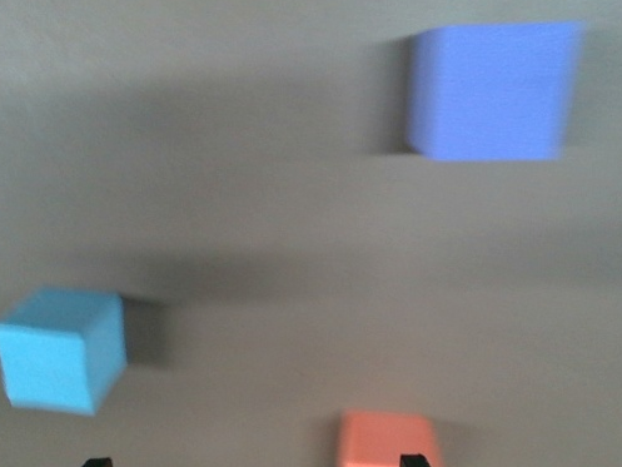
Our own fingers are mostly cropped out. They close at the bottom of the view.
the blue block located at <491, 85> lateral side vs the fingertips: Right
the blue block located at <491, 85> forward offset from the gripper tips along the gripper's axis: 70 millimeters
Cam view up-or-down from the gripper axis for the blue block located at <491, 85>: Up
